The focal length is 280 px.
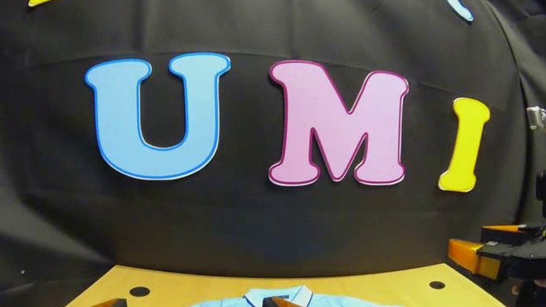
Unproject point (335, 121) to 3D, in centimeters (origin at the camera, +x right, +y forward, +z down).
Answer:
(14.2, 59.1, -8.2)

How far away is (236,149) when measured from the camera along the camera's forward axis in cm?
58.1

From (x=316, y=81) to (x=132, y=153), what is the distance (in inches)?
17.68

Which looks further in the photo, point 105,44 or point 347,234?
point 347,234

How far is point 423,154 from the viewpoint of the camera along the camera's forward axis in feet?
2.080

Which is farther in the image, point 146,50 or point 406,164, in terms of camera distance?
point 406,164

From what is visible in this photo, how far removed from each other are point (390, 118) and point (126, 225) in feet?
2.347

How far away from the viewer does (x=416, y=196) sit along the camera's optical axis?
2.149ft

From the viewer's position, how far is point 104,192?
21.61 inches

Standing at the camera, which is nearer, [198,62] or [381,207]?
[198,62]

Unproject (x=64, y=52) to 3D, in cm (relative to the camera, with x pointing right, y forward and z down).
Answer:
(-49.1, 48.8, -31.6)

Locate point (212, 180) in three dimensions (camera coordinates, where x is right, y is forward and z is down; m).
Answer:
(-0.134, 0.586, 0.069)

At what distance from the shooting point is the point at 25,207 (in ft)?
1.568

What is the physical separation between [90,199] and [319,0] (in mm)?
820

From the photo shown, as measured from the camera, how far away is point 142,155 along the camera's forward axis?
547mm

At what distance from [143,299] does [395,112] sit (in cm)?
77.5

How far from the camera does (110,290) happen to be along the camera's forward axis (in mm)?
483

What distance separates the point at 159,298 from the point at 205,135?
0.442 metres

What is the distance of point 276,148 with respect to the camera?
59.1cm

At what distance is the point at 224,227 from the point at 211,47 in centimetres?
47.2

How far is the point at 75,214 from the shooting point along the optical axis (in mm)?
540
